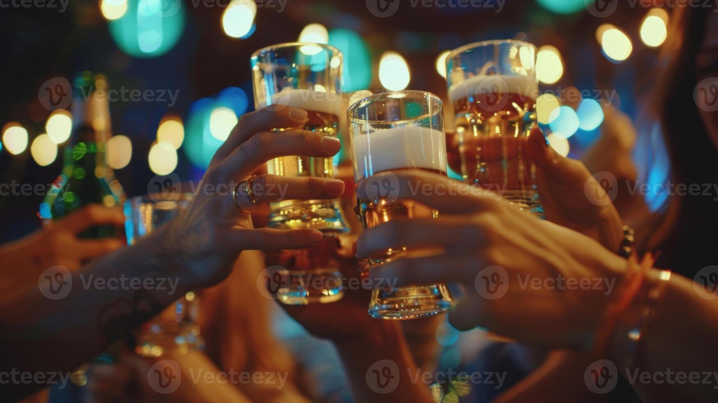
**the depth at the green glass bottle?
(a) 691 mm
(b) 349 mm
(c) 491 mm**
a

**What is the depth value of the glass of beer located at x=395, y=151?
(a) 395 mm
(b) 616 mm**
a

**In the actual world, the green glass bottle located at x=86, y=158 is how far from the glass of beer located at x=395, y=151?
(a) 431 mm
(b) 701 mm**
a

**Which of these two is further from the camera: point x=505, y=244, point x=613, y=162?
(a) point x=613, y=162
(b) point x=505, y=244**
a

